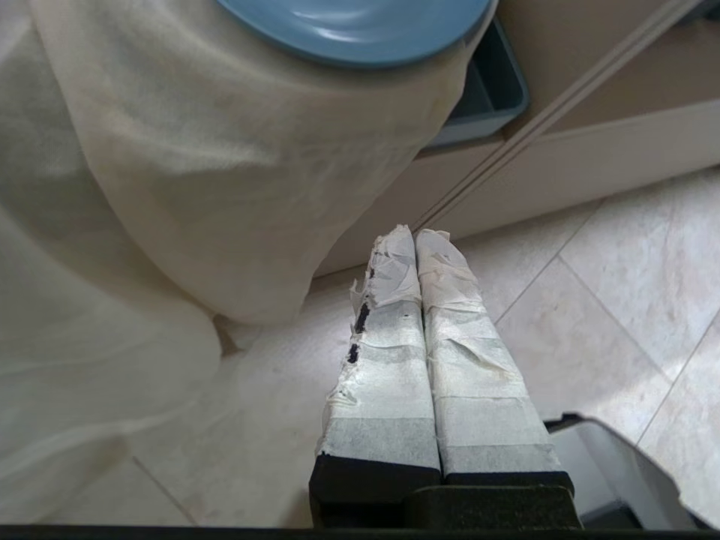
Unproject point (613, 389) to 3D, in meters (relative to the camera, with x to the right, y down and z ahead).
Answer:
(0.450, 0.213, 0.848)

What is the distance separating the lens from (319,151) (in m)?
0.29

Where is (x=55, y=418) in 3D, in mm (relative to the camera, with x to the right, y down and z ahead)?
(-196, 96, 316)

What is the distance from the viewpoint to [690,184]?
3.347 ft

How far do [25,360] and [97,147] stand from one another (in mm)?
132

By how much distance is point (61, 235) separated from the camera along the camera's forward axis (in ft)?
0.89

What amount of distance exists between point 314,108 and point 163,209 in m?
0.10

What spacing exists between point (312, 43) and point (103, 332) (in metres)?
0.21

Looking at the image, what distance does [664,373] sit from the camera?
88.7 cm

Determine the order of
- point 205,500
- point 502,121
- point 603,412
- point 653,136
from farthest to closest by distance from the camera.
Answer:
point 603,412 > point 205,500 > point 653,136 > point 502,121

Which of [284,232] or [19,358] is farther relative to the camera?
[284,232]

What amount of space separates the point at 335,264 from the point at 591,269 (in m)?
0.53

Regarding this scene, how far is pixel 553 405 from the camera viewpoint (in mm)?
810

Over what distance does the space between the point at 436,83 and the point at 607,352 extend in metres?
0.75

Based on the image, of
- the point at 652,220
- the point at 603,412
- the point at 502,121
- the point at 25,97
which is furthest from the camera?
the point at 652,220

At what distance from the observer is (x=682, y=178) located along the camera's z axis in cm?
101.7

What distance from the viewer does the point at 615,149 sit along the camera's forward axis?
0.54m

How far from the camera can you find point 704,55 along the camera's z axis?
494 mm

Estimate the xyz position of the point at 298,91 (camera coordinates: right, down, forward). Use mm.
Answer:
(-33, -96, 266)

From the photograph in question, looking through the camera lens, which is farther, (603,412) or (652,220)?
(652,220)

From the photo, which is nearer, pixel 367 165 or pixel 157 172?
pixel 157 172

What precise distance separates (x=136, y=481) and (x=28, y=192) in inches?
19.54

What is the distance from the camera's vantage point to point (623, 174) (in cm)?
71.4
